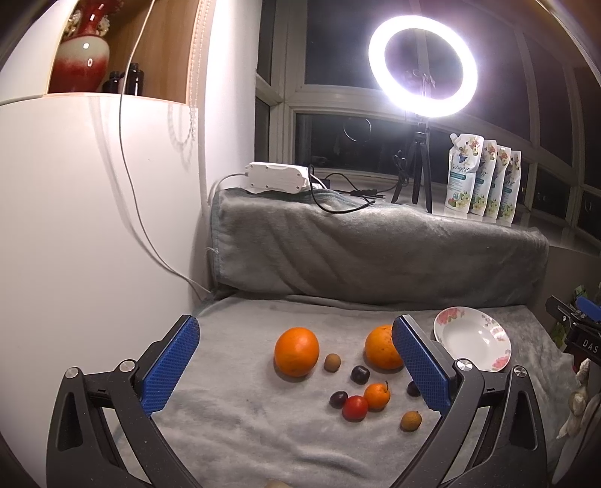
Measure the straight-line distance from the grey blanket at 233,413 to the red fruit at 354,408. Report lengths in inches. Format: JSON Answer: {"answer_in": 6.0}
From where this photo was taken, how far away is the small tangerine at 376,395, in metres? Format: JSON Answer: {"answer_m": 0.236}
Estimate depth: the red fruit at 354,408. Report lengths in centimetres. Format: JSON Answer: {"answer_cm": 22.6}
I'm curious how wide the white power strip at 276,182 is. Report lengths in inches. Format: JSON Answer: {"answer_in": 2.1}
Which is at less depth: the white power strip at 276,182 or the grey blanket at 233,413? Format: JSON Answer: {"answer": "grey blanket"}
